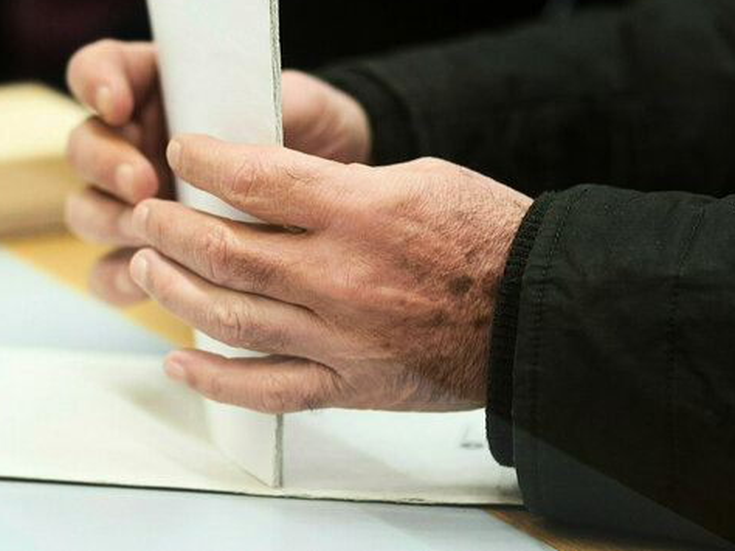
**I want to know how far pixel [247, 382] is from the camera. Measure in centimeters. Reply in plain English.**
The range from the camera to pixel [247, 382] is 70.3 centimetres.

**How far into the scene is the black jacket cuff seen at [507, 334], counting from the camera? Measure in centimeters. Reply in plain English.**
The black jacket cuff seen at [507, 334] appears at a camera distance of 66.6 centimetres.

**What's the depth of the folded white paper seen at [143, 429] in this frame? Measure in centimeters. Reply in plain English.**
The distance from the camera to the folded white paper seen at [143, 429] comes out to 75.3 centimetres.

**Give the depth of pixel [662, 162] relative to the camera. Measure in centimeters. Reply in plain English.**
Pixel [662, 162] appears at a camera distance of 89.4 centimetres.

**Estimate how far the black jacket cuff seen at [507, 334] lies from the folded white paper seen at [143, 429] in the physical scene. Measure in centimeters. Reply in plain English.**
A straight line from the folded white paper seen at [143, 429] to the black jacket cuff seen at [507, 334] would be 15.2 centimetres long.

